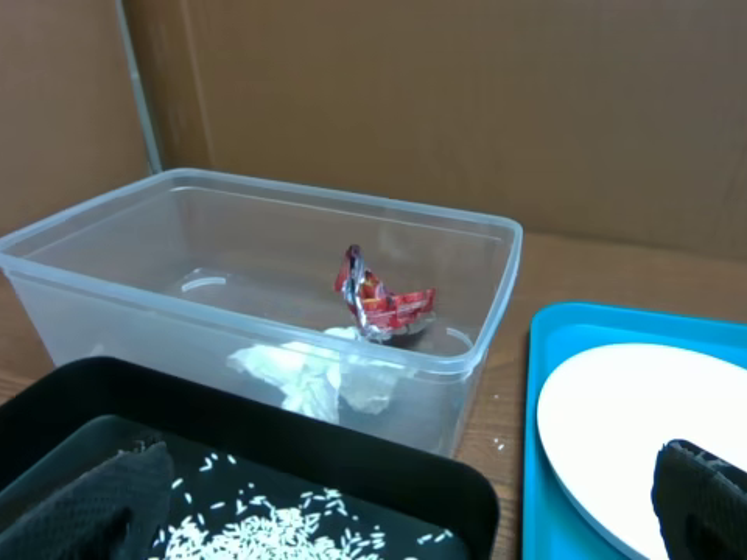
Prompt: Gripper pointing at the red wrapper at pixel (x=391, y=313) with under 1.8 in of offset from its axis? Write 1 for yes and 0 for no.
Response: 0

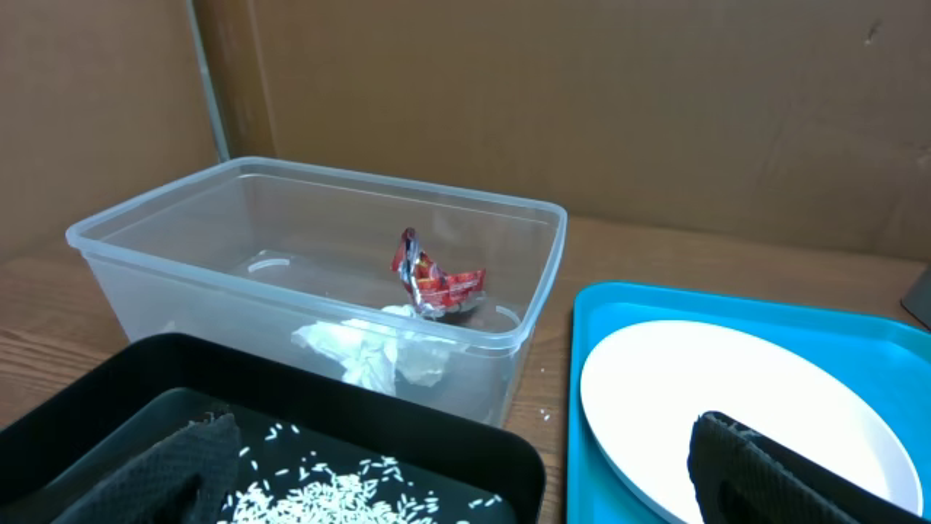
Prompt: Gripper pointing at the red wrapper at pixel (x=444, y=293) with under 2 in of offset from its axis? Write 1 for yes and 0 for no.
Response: 0

